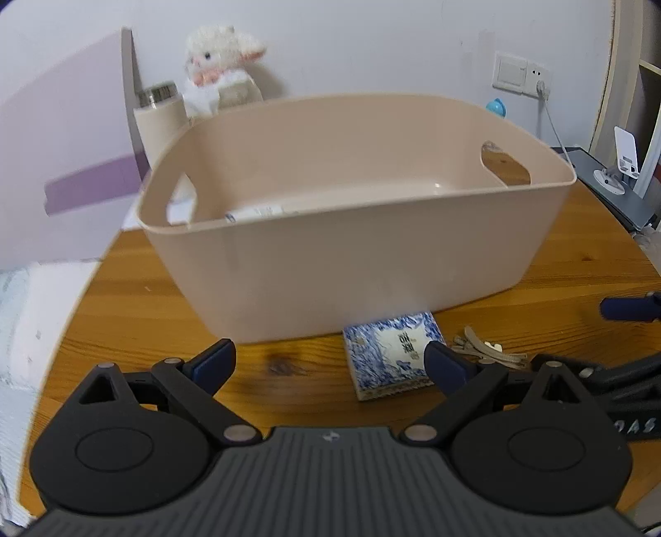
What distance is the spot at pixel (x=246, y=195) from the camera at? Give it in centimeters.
32.4 cm.
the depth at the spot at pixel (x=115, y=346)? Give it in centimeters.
21.5 cm.
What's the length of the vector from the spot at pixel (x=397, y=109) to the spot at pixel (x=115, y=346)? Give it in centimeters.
36.2 cm.
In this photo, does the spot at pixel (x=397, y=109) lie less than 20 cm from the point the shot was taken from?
No.
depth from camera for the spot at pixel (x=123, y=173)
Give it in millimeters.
539 mm.
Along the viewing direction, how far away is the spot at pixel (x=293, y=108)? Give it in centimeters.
27.6 cm.
